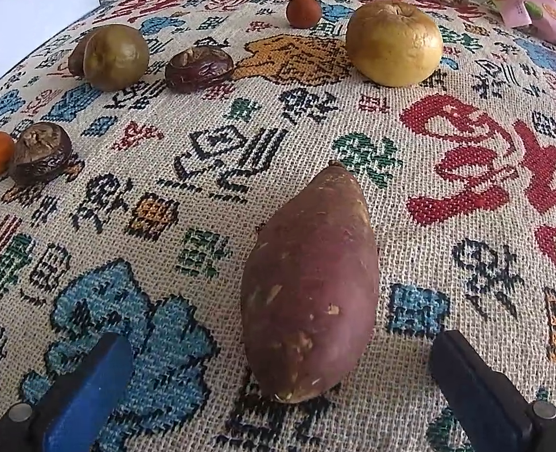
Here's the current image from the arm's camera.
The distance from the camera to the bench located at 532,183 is 16.0 cm.
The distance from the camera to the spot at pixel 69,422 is 6.2 cm.
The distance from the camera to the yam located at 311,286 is 8.6 cm.
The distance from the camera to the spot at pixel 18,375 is 10.1 cm.
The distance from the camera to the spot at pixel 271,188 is 15.9 cm.
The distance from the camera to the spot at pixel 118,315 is 12.0 cm.
